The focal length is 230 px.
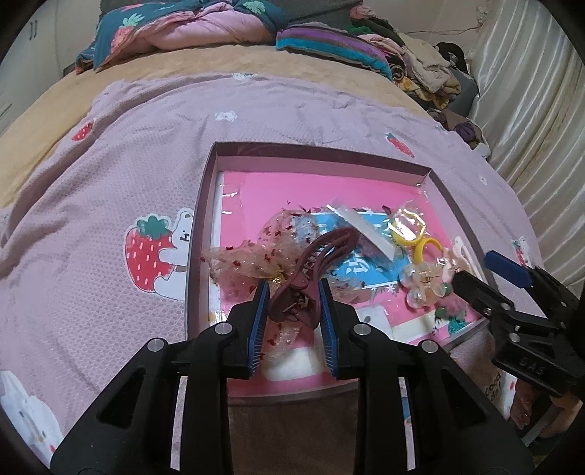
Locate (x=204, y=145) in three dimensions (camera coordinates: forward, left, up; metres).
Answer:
(0.250, 0.109, 0.108)

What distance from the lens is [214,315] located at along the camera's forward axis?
14.9 cm

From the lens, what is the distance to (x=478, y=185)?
14.44 inches

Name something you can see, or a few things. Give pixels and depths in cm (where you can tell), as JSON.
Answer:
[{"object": "shallow pink tray", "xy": [205, 205], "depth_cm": 17.7}, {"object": "glittery sheer bow", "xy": [263, 249], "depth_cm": 15.1}, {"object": "curtain", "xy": [530, 110]}]

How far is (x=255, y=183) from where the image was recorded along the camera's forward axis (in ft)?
0.767

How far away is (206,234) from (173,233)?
1.47 inches

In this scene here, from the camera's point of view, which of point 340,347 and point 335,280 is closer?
point 340,347

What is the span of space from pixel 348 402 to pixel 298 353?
0.187ft

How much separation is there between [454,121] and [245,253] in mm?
1726

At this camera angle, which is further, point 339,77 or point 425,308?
point 339,77

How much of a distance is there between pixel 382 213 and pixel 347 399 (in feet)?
0.643

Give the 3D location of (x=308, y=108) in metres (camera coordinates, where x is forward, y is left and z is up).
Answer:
(0.366, -0.029, 0.228)

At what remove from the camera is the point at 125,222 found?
0.169 metres

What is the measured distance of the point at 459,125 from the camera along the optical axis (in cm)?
109.5

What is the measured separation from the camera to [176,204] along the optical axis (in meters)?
0.197

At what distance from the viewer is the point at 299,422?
0.378ft

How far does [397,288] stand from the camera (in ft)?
0.631
